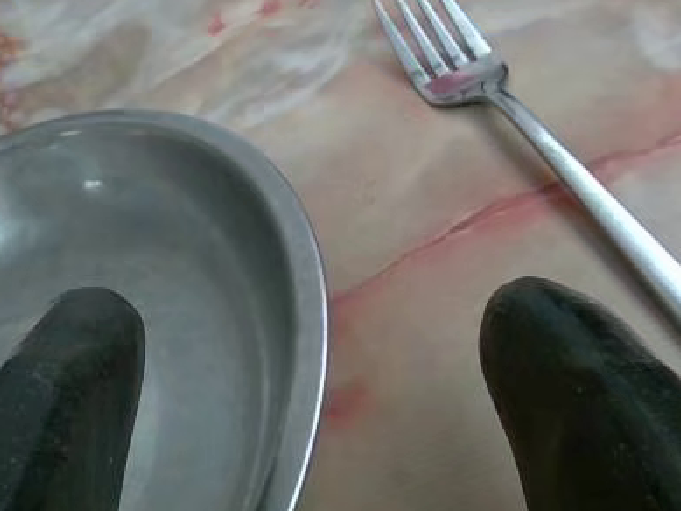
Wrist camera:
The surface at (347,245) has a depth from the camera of 0.179 meters.
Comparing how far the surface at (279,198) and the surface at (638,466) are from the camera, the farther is the surface at (279,198).
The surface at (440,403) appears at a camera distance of 0.141 meters.
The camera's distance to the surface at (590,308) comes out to 0.088 meters.
